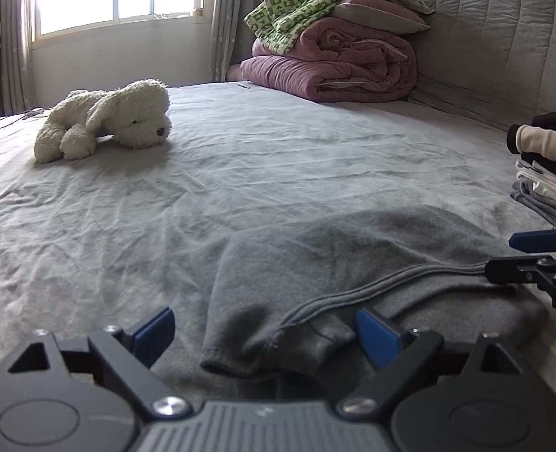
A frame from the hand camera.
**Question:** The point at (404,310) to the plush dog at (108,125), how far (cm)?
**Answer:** 52.4

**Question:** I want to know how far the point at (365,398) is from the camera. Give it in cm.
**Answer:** 6.2

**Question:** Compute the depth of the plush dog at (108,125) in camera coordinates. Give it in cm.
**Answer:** 48.0

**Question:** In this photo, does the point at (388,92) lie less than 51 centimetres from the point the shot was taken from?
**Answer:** No.

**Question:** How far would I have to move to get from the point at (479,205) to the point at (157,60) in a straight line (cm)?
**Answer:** 242.0

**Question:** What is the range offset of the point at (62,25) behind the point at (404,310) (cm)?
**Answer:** 157.3

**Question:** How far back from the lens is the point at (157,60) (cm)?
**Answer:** 209.3

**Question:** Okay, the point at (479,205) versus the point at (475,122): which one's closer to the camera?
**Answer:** point at (479,205)

